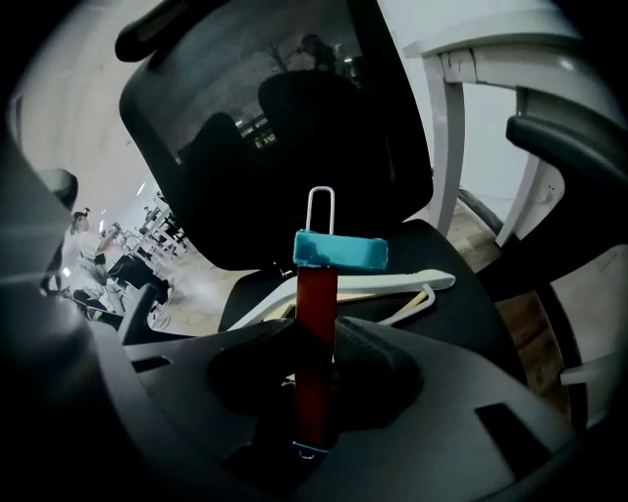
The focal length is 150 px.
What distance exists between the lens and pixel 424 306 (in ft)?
0.49

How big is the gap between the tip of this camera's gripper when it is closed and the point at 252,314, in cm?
16.3

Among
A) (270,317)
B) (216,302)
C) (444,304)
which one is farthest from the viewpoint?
(216,302)

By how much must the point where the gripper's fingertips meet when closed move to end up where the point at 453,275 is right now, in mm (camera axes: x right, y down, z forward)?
(201, -13, 56)

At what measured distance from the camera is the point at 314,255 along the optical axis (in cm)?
9.3

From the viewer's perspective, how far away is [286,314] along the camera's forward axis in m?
0.23

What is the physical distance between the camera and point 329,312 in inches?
3.88

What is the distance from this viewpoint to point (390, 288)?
0.566ft

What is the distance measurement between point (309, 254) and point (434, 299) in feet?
0.56

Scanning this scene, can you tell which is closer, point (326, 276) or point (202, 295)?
point (326, 276)

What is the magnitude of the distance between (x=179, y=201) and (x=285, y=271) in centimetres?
25.2

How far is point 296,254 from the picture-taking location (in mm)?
94

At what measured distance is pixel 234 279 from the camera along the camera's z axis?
112.0 cm

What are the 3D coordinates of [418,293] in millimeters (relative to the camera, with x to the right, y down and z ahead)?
(136, 62, 170)

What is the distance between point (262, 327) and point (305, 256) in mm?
52

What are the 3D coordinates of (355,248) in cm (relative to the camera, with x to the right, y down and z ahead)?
(2.5, 0.1, 9.1)

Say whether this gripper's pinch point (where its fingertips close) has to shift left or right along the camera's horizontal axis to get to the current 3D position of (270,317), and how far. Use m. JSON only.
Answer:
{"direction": "left", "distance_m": 0.066}

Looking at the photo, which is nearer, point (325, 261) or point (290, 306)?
point (325, 261)

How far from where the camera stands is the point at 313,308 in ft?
0.33

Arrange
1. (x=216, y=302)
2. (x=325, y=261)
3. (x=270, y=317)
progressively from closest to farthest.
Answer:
1. (x=325, y=261)
2. (x=270, y=317)
3. (x=216, y=302)

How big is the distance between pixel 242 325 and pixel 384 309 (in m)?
0.22

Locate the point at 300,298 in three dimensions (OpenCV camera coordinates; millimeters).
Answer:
(-10, 36, 100)

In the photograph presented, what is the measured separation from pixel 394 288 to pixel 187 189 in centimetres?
36.3

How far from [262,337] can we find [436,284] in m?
0.21

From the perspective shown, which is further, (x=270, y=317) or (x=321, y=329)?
(x=270, y=317)

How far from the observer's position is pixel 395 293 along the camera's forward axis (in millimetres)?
185

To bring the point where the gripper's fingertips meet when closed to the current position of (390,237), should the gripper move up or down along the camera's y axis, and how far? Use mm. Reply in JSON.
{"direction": "up", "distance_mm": 69}
